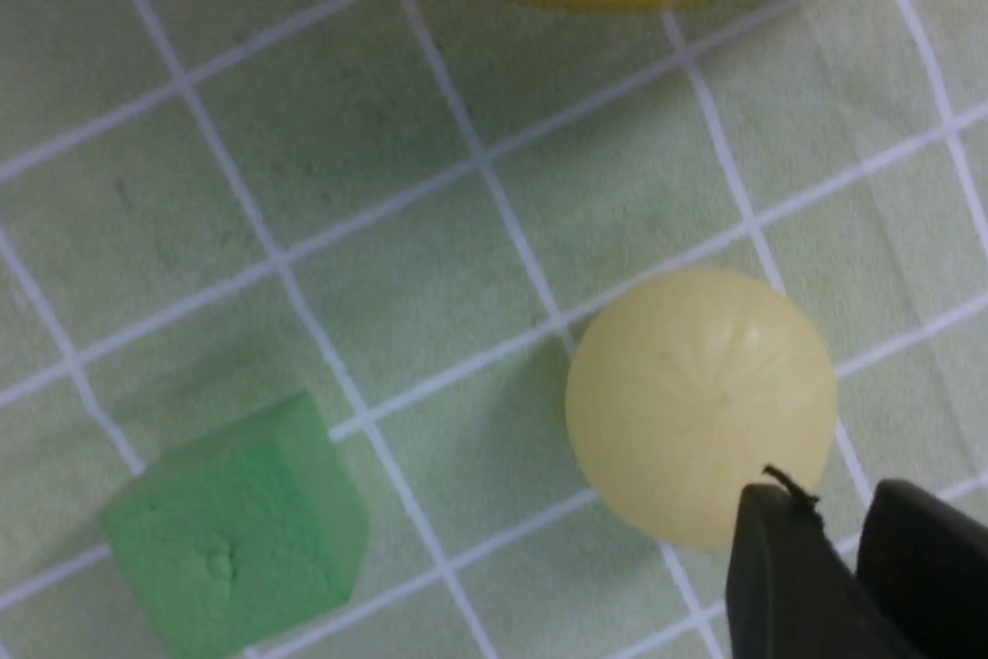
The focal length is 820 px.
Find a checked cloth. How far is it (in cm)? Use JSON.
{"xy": [331, 119], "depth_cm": 17.3}
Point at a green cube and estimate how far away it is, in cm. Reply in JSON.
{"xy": [230, 541], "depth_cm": 15.1}
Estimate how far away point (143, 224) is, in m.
0.17
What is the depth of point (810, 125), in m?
0.18
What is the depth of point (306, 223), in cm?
17.6
